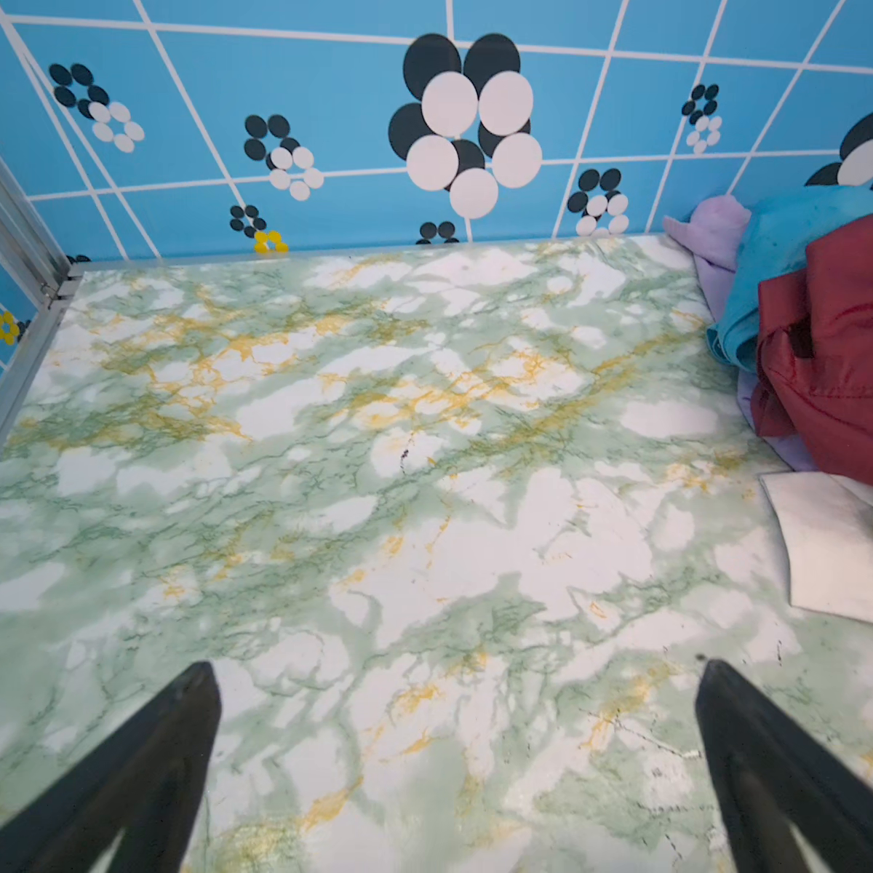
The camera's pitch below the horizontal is 56 degrees.
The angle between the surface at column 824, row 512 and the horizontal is 10 degrees.
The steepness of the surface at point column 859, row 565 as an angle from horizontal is 18 degrees.
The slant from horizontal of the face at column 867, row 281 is 20 degrees.
